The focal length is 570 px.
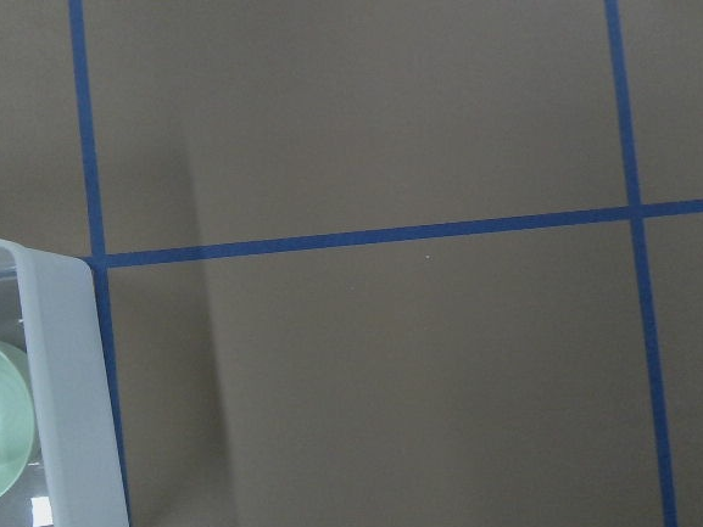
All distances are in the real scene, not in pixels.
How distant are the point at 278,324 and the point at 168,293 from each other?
83 millimetres

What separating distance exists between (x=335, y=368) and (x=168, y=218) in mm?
164

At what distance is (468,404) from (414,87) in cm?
23.8

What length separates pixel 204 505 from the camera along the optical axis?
1.363 ft

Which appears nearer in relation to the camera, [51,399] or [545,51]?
[51,399]

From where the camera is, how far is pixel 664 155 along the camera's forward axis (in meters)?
0.417

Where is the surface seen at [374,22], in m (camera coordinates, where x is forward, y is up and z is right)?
(0.419, 0.179, 0.017)

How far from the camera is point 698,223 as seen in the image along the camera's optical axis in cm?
41.7

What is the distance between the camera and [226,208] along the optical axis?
41.7 centimetres

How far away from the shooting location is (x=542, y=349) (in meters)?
0.416

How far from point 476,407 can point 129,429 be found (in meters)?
0.253

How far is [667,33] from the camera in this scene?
0.418 meters

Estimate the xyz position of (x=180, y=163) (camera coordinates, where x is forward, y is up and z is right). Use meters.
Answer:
(0.418, 0.073, -0.125)

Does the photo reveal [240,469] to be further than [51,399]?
Yes

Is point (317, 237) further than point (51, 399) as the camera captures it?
Yes

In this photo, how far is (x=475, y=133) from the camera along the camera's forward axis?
1.370 ft

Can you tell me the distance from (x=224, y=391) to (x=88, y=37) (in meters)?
0.279

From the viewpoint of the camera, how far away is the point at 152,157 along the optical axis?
418mm

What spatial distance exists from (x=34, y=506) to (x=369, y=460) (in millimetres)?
244

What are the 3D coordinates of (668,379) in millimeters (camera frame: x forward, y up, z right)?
(415, -86, 235)

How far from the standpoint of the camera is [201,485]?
0.416 metres
